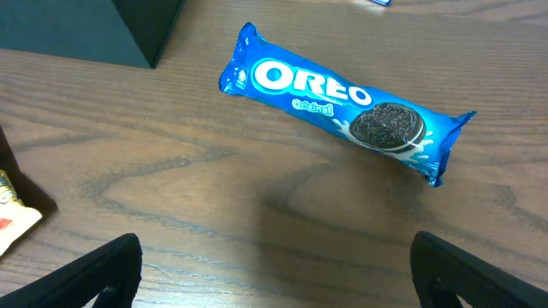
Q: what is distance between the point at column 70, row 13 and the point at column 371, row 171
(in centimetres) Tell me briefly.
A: roughly 25.7 centimeters
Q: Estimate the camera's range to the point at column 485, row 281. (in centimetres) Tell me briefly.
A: Looks like 6.2 centimeters.
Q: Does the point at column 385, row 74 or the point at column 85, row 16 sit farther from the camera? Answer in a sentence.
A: The point at column 385, row 74 is further away.
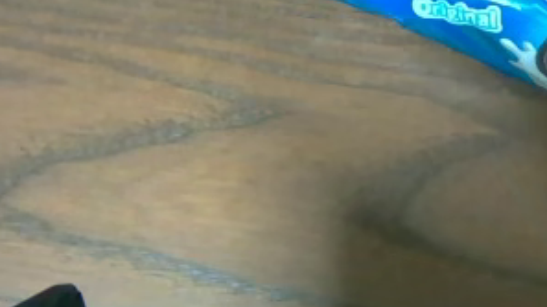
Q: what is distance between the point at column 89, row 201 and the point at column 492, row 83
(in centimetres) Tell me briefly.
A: roughly 15.1 centimeters
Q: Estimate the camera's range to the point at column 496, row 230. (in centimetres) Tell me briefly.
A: Looks like 19.7 centimeters.
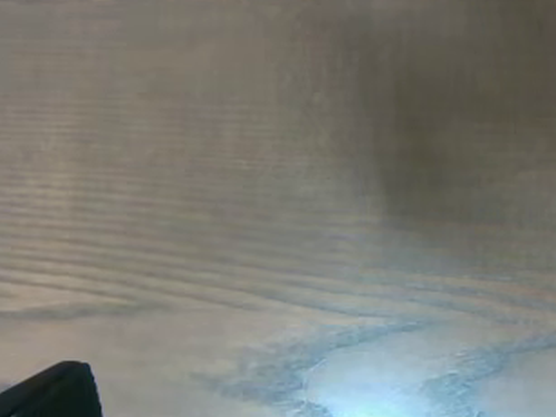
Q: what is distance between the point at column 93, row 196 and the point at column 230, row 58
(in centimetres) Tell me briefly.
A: roughly 11.1 centimeters
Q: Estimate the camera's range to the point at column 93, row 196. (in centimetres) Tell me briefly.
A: Looks like 35.4 centimeters.
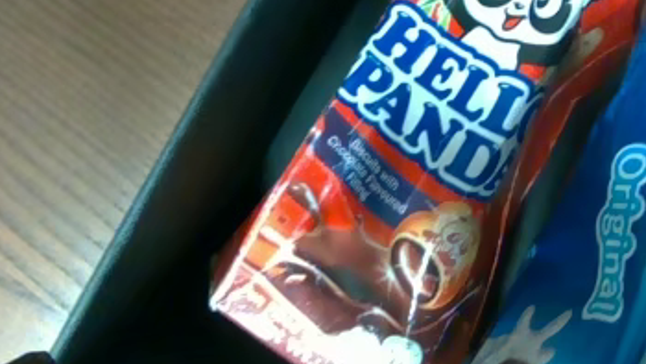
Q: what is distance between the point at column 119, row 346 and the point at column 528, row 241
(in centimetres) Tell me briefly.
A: roughly 10.8 centimeters
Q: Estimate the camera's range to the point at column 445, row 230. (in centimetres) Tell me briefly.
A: Looks like 13.0 centimeters.
